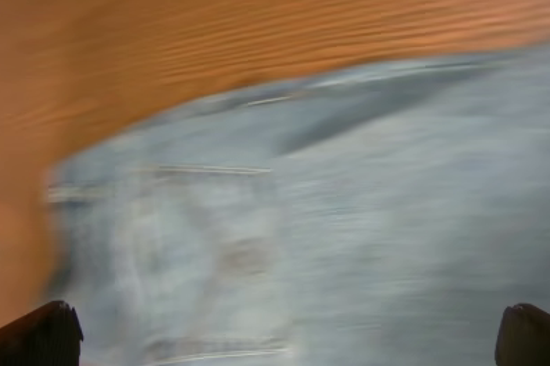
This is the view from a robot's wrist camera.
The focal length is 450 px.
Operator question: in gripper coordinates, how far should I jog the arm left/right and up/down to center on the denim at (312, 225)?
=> 0.5 inches right; 3.1 inches down
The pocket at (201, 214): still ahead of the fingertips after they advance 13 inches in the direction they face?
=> no
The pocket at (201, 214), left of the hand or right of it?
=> left
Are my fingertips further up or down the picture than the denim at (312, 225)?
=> down
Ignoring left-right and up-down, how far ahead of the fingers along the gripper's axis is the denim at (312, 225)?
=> roughly 6.5 inches
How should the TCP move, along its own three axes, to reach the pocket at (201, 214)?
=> 2.6 inches left; 4.0 inches down; 8.4 inches forward
